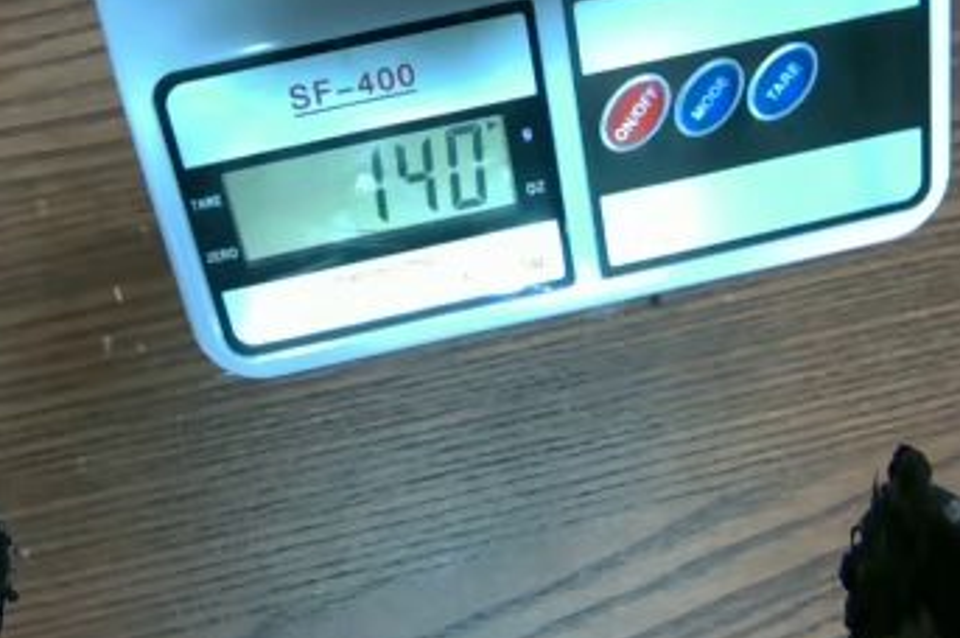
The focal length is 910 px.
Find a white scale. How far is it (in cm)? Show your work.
Location: (466, 152)
Edges: (128, 115), (947, 131)
Span in pixels = sqrt((947 - 128)**2 + (131 - 115)**2) = 819 px
Physical span ~ 15.7 cm
Depth = focal length * physical span / span in pixels = 910 * 15.7 / 819 = 17.4 cm
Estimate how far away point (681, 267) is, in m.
0.18
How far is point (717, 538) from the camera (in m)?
0.21
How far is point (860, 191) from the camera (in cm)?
18.2
